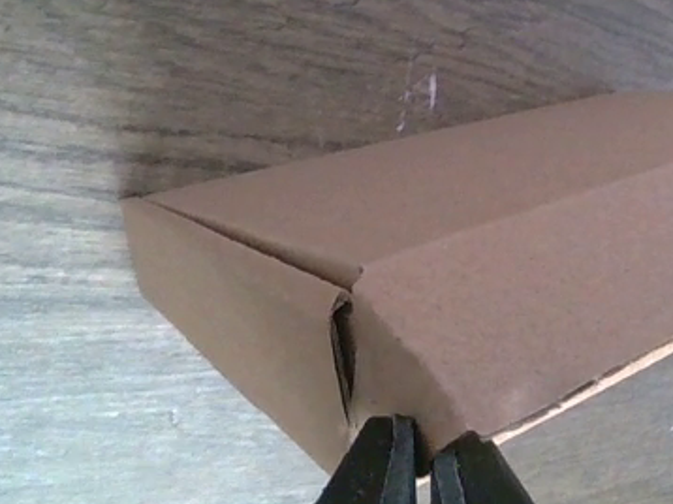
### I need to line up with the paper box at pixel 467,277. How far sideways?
0.007 meters to the right

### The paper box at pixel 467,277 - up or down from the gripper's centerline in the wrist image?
up

